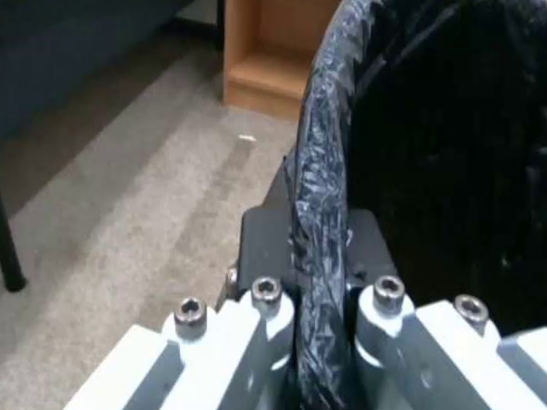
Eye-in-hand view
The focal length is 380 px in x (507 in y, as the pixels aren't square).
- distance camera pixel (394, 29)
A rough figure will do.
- 16 centimeters
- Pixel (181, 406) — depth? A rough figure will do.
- 6 centimeters
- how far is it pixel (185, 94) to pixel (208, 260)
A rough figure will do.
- 53 centimeters
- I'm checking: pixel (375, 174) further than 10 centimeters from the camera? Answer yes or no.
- yes
